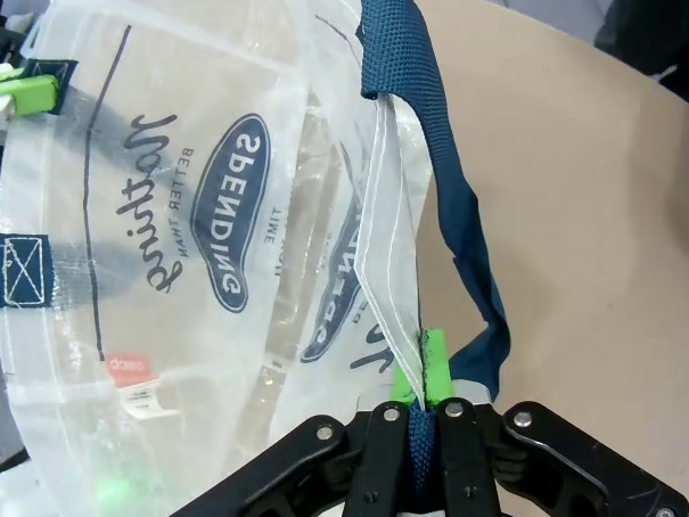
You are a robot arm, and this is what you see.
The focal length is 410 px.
I'd like the distance from the camera to the navy strap at pixel (421, 449). I need it in cm. Number only.
9.6
I'd like the distance from the camera to the point at (497, 202). I need it in cm. Number only.
34.4
I'd like the distance from the camera to the point at (405, 131). I need it in cm. Number only.
12.5
I'd like the distance from the camera to the point at (329, 464). I need it in cm. Number only.
8.9
I'd like the distance from the camera to the point at (303, 454). I need it in cm. Number only.
8.7
